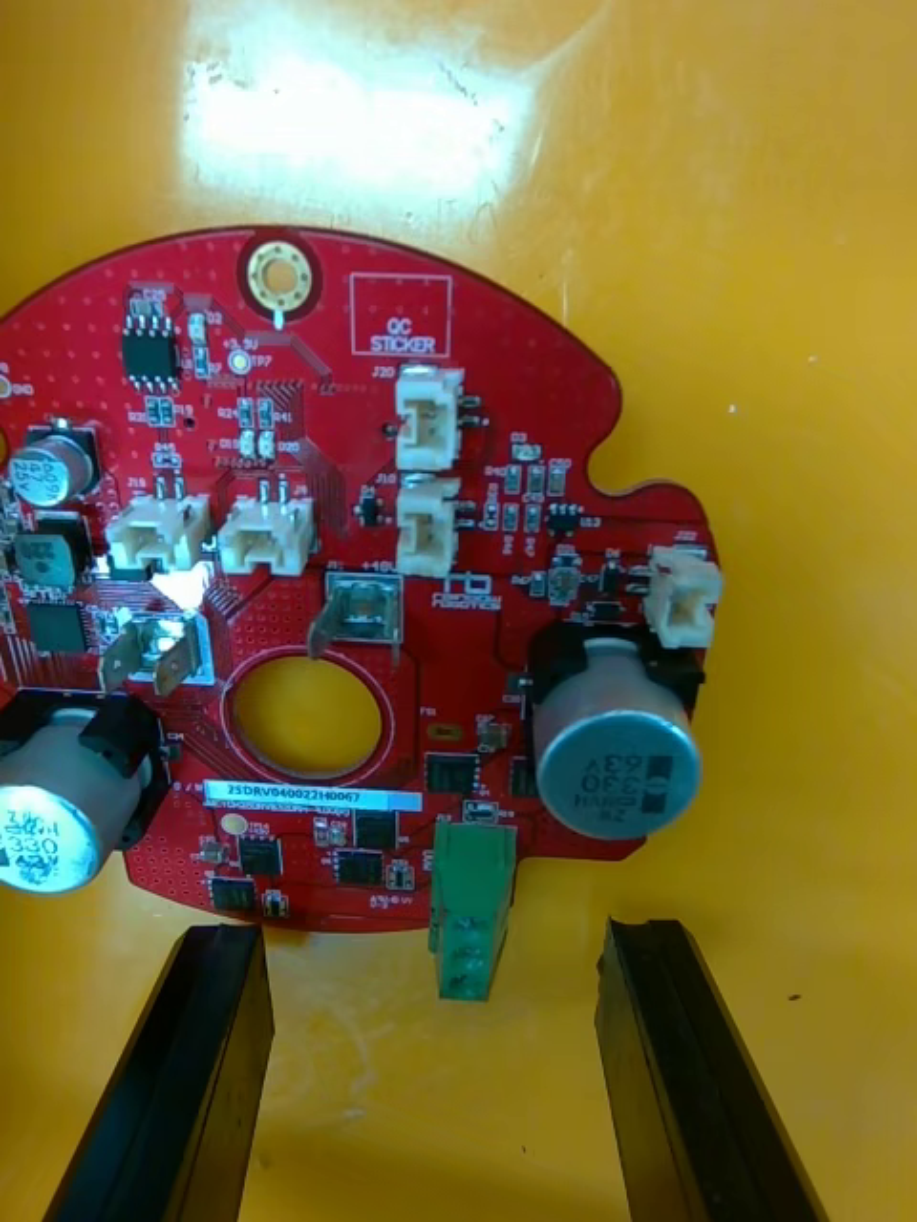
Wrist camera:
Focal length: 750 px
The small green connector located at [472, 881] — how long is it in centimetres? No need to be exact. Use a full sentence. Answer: The true length of the small green connector located at [472, 881], not its pixel size, is 2 cm.
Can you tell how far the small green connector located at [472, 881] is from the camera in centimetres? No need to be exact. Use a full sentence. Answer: From where the picture was taken, the small green connector located at [472, 881] is about 9 cm away.
